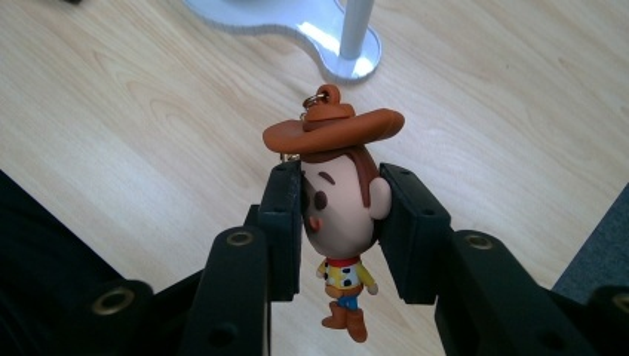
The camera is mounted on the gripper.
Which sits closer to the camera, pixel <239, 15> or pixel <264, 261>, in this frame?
Pixel <264, 261>.

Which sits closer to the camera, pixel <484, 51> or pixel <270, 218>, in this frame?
Pixel <270, 218>.

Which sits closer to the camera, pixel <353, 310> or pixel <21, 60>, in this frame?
Pixel <353, 310>.

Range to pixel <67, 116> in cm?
~30.6 centimetres.

